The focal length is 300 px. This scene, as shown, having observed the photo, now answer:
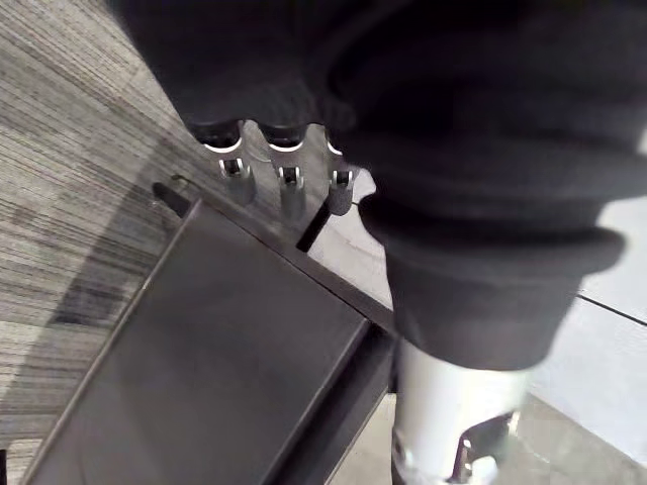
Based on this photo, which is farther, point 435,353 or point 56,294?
point 56,294

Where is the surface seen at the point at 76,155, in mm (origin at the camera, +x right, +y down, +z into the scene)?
(-417, -163, 496)

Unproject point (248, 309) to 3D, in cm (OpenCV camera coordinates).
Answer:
(-8.6, 5.7, 31.3)

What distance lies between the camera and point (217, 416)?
0.29 meters

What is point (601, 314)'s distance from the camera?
519 mm

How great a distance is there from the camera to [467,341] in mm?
67

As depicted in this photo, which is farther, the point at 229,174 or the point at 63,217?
the point at 63,217

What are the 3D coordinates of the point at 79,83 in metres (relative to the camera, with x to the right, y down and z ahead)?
(-0.387, -0.263, 0.463)

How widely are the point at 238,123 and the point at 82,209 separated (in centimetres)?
59.1

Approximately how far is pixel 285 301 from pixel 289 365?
57 millimetres

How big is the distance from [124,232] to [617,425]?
0.91 metres

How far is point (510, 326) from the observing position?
0.06m

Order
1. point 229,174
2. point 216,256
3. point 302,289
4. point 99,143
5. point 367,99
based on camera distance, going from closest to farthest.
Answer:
point 367,99, point 229,174, point 302,289, point 216,256, point 99,143

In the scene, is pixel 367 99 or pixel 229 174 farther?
pixel 229 174

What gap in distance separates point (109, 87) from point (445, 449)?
25.49 inches

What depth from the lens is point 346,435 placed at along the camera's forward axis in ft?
0.72

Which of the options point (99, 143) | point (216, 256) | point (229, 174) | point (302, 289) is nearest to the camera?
point (229, 174)

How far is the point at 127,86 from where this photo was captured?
50.5cm

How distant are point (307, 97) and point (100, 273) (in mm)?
693

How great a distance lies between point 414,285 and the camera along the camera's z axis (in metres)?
0.07

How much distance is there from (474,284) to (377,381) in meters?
0.18

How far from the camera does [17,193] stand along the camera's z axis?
46.5 cm

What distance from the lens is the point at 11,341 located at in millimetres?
538
